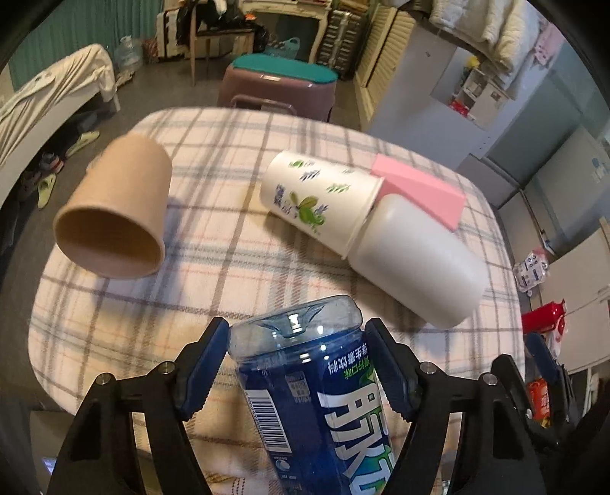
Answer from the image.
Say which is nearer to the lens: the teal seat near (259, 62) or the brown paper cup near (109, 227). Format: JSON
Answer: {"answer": "brown paper cup"}
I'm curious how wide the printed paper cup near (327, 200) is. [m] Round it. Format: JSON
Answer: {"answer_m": 0.06}
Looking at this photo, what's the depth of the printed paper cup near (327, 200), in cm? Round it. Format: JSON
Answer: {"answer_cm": 15}
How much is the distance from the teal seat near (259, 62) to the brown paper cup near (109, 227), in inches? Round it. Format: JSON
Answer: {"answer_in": 26}
